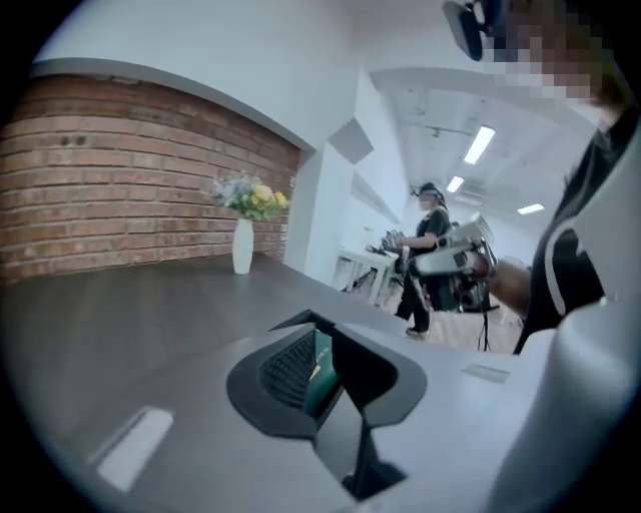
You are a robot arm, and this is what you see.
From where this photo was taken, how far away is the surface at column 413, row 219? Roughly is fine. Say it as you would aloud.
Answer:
Fourteen feet.
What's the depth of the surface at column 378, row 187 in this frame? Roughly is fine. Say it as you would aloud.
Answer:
Six feet.
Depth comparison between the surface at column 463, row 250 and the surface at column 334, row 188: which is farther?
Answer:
The surface at column 334, row 188.
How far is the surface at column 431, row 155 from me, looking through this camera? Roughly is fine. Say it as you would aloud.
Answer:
Eight feet.
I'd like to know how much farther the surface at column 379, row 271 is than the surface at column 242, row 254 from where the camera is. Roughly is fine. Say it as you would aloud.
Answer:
Two feet.
